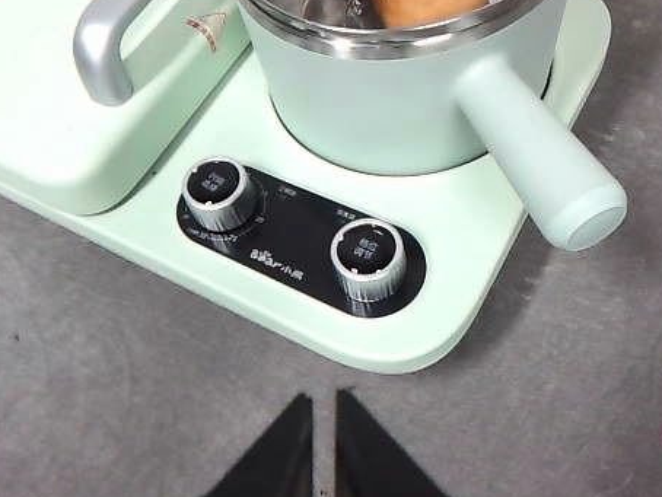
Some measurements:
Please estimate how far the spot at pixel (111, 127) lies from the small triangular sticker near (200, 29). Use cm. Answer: 7 cm.
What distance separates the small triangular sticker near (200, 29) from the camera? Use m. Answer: 0.35 m.
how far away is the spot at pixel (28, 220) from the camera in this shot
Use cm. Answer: 42 cm.
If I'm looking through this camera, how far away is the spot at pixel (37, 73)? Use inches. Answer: 14 in.
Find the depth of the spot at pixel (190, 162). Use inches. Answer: 14 in.
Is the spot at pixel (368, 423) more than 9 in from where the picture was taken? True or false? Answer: False.
